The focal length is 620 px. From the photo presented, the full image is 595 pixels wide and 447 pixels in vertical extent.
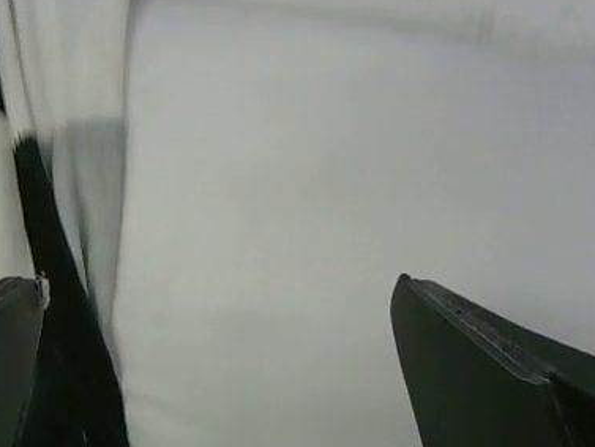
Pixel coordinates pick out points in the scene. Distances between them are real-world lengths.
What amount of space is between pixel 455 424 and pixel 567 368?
0.104 feet

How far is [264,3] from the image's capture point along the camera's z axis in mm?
447

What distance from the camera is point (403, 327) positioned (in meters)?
0.149

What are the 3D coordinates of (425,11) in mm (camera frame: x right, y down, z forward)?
(88, -147, 440)

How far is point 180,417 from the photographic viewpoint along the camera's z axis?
25.2 centimetres

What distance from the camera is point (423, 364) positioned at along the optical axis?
136 millimetres

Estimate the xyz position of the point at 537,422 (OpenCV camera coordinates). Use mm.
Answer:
(33, 27, 91)

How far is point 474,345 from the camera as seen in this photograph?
0.360 feet

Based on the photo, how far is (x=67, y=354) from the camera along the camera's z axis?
0.243 metres

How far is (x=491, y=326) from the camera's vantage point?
0.369ft

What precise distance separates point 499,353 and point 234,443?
174 millimetres

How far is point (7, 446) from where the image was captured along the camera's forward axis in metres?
0.125

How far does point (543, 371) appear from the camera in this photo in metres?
0.092

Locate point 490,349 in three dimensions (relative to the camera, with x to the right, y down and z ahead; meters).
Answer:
(0.030, 0.020, 0.104)
